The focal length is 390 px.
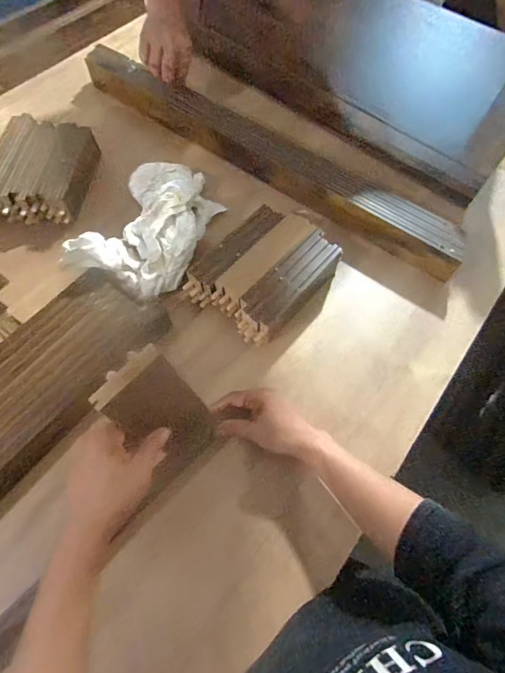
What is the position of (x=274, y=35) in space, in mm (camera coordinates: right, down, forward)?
(47, -641, 794)

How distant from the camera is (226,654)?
45.8 cm

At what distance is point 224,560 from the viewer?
497mm

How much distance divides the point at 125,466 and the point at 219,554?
8.87 inches

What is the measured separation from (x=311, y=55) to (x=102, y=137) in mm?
486

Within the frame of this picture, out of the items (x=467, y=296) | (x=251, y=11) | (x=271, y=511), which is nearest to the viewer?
(x=271, y=511)

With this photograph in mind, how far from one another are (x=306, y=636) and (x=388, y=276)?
53.5cm

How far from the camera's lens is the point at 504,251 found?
0.666 metres

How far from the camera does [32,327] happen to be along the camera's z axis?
548mm

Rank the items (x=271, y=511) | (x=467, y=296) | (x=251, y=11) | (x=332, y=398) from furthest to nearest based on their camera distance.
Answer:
1. (x=251, y=11)
2. (x=467, y=296)
3. (x=332, y=398)
4. (x=271, y=511)

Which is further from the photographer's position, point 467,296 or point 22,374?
point 467,296

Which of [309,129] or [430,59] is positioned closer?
[430,59]

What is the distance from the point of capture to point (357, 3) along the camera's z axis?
0.751m

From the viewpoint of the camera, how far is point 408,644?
0.891ft

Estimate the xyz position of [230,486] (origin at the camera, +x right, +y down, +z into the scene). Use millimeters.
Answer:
(-28, 193, 519)

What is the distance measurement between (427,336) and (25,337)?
1.909ft

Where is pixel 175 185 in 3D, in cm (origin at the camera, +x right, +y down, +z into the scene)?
(-11.8, -23.4, 59.0)

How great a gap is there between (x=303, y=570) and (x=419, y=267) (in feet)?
1.578

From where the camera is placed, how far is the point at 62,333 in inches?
21.54

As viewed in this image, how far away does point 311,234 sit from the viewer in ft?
1.972

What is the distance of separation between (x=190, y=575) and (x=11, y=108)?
3.022 feet

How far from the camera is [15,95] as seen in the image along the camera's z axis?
796 millimetres

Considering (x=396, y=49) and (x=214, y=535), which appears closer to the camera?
(x=214, y=535)
